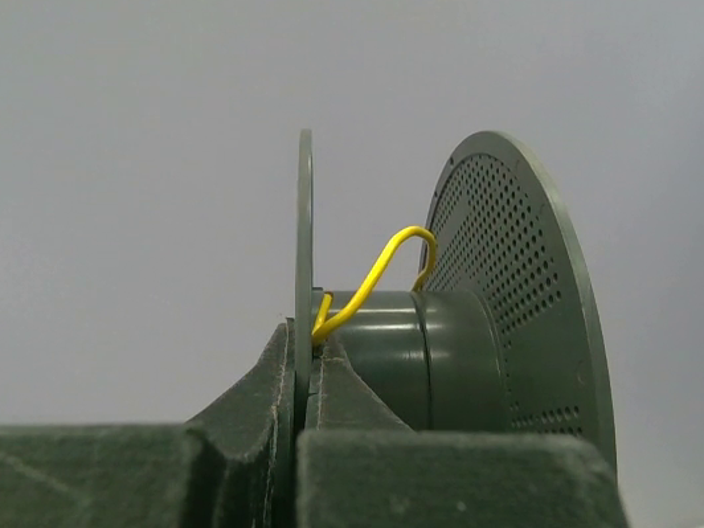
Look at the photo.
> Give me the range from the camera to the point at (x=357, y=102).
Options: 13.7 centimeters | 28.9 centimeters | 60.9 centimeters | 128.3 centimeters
60.9 centimeters
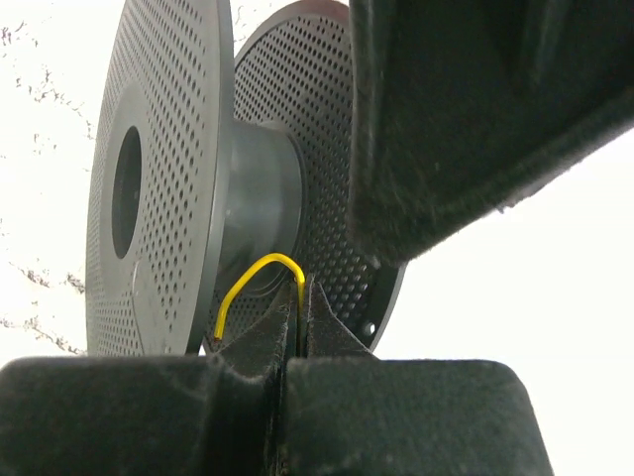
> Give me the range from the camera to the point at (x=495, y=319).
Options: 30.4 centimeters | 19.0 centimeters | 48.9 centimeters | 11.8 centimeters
48.9 centimeters
